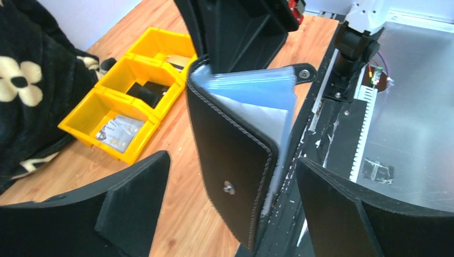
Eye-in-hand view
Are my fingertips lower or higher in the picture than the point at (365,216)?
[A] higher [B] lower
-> [A]
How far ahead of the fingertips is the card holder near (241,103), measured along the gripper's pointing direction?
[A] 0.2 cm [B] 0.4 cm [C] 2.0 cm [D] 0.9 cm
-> [C]
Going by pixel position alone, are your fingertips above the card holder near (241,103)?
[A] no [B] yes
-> [A]
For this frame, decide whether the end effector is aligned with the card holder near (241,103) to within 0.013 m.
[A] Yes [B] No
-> [B]
